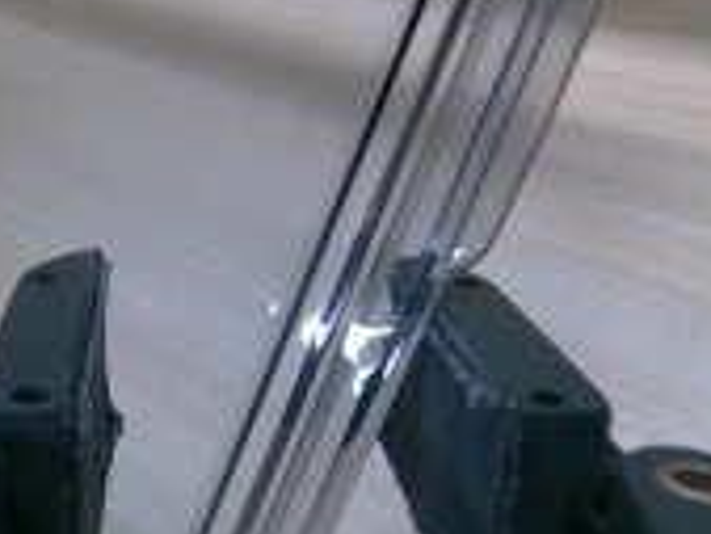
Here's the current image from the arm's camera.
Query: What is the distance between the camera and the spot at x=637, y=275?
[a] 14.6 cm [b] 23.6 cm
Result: a
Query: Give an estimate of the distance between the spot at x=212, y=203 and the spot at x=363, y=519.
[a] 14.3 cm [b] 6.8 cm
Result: b
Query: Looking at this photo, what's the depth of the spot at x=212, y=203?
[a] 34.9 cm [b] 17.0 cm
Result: b
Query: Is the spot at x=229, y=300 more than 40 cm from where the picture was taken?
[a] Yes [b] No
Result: b
